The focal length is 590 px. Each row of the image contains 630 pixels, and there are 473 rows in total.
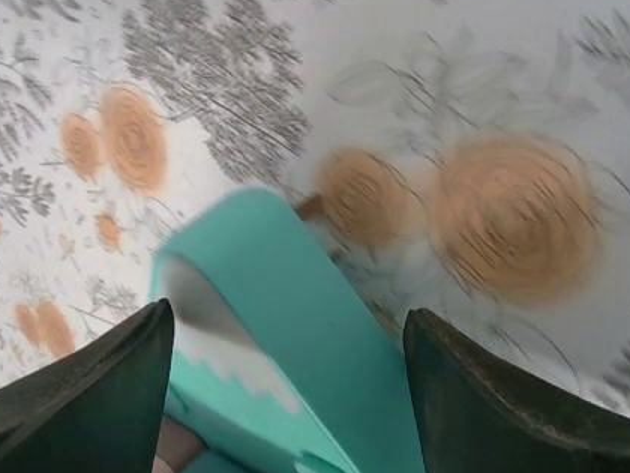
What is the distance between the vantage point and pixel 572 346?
0.14m

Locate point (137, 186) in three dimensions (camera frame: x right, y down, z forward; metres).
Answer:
(-0.071, -0.020, 0.232)

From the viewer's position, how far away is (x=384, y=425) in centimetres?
14.0

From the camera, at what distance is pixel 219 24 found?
174 mm

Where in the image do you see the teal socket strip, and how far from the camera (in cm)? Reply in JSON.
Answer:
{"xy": [321, 320], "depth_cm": 14.2}

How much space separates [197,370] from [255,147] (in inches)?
2.69

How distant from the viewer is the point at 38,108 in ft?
0.87

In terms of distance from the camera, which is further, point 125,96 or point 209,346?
point 125,96

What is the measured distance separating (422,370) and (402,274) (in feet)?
0.12

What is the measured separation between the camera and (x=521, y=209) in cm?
13.3

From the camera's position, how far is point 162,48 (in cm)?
19.5

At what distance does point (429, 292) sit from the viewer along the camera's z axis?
0.513 ft

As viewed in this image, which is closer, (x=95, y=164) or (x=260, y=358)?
(x=260, y=358)

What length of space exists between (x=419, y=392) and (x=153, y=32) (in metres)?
0.14

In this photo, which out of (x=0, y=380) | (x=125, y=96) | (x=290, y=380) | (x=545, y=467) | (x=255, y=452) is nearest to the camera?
(x=545, y=467)

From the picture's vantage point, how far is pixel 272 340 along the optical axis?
135 mm

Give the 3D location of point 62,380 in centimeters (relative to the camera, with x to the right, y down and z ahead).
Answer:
(-4.0, 2.3, 9.1)

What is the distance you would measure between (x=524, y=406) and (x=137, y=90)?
6.93 inches
